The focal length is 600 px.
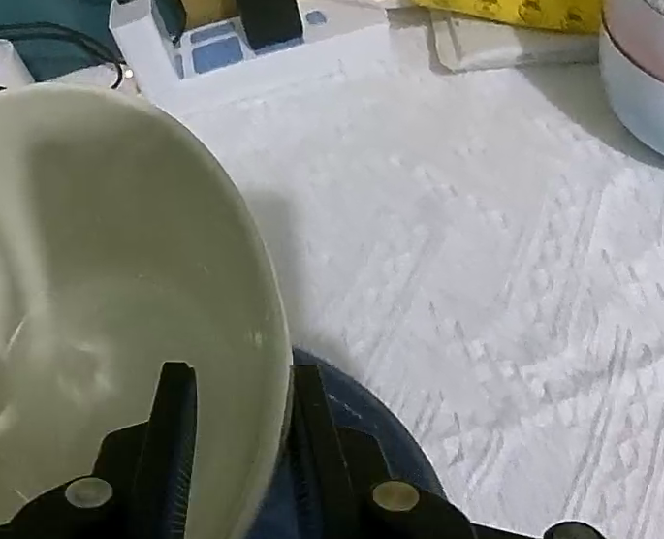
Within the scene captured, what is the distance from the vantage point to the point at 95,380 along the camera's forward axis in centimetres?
15.2

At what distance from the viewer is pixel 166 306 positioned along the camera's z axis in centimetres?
15.1

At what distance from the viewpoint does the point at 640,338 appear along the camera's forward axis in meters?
0.244

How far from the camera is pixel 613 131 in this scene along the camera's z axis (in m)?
0.318

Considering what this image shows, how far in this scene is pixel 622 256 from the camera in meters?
0.271

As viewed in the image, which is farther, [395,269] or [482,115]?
[482,115]

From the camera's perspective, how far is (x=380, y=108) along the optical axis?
0.359 metres

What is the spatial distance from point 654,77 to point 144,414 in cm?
25.8

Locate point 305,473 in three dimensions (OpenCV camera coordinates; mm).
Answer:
(-3, 32, 89)

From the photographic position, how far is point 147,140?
0.116 m

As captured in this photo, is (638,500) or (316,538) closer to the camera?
(316,538)

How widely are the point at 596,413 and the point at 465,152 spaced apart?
0.163 m

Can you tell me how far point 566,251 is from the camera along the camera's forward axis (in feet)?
0.914

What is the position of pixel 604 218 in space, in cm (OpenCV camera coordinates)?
(14.2, -2.3, 28.5)

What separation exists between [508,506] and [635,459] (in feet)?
0.187

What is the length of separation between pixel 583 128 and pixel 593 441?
0.185 meters

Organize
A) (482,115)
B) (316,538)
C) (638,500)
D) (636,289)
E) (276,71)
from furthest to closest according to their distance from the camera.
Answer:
(276,71) > (482,115) > (636,289) > (638,500) > (316,538)

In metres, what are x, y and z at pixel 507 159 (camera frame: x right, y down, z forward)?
(0.099, -0.059, 0.319)

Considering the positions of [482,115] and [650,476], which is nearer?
[650,476]

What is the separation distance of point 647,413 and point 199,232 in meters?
0.203

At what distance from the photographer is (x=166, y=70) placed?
1.167ft

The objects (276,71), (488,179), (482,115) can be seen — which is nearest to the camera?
(488,179)

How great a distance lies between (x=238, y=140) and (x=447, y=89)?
136 millimetres
